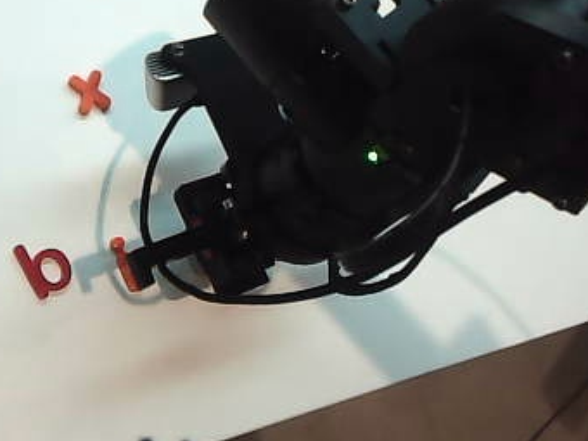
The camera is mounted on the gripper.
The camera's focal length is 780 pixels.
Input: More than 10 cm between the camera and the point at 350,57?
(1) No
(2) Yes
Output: 2
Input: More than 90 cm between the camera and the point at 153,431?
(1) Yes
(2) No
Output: 2
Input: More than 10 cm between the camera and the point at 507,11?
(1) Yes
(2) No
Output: 1
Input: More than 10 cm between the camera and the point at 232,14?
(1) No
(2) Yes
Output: 2
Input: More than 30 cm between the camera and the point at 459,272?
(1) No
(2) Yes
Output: 2
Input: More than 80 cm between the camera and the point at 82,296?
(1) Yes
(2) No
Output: 2
